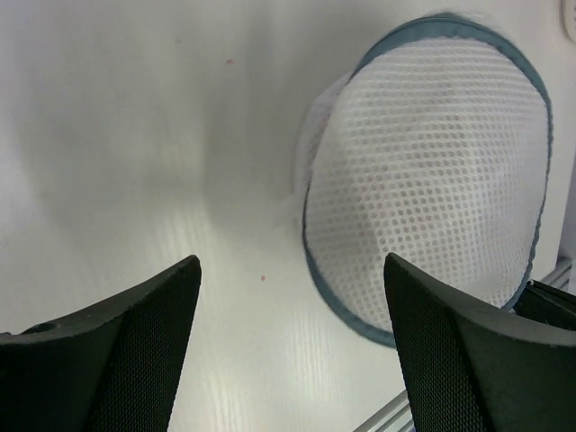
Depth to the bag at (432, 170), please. 0.163 m.
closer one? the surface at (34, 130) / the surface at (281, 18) The surface at (34, 130).
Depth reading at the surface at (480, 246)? 0.178 m.
